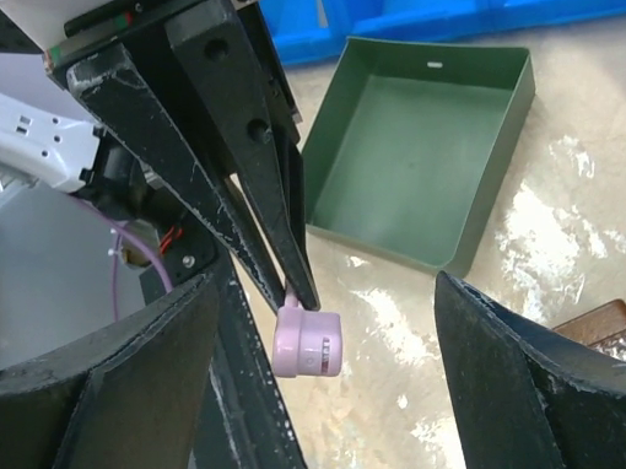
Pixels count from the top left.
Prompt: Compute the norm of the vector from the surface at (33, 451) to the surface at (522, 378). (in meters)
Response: 0.071 m.

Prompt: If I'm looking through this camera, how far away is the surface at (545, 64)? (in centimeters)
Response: 44.0 cm.

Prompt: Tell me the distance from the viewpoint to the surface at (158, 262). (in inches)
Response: 22.6 in.

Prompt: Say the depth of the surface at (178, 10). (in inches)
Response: 5.8 in.

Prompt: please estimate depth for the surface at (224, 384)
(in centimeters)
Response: 50.2 cm.

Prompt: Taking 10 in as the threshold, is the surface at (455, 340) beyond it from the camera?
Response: Nope.

